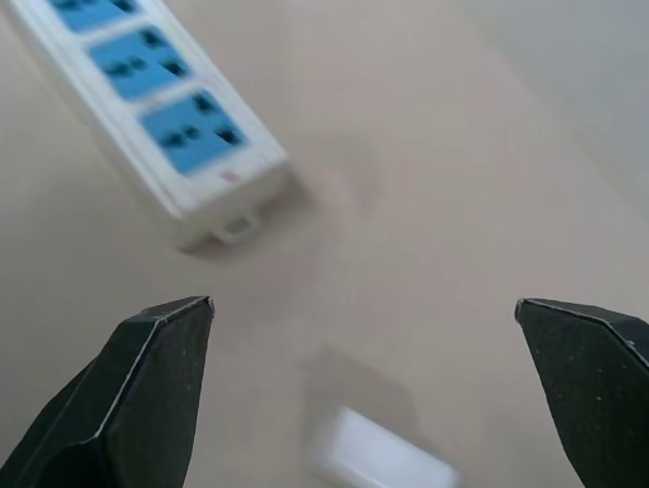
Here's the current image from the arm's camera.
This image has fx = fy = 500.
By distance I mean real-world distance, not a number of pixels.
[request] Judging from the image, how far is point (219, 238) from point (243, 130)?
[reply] 49 mm
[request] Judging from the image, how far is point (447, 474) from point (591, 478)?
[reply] 115 mm
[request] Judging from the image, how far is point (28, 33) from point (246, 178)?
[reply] 122 mm
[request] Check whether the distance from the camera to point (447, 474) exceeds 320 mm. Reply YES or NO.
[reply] NO
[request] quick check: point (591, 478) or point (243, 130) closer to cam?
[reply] point (591, 478)
